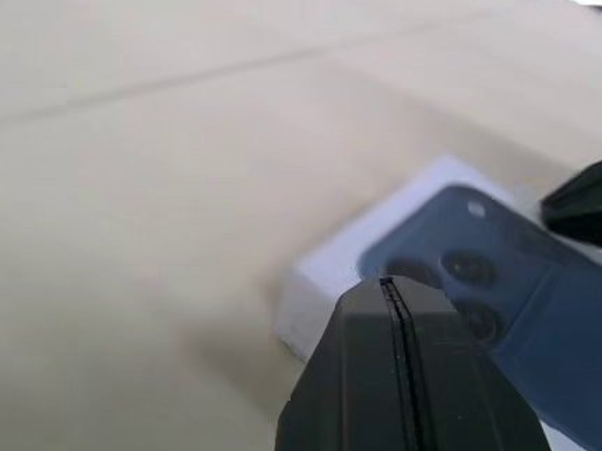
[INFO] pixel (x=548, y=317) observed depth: 14.6 centimetres.
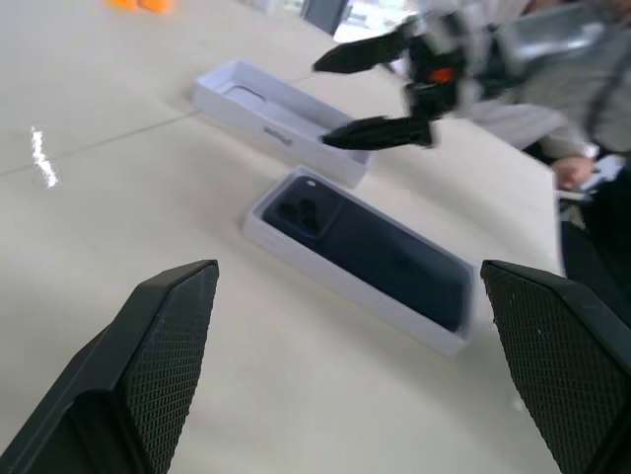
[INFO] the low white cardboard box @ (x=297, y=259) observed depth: 25.3 centimetres.
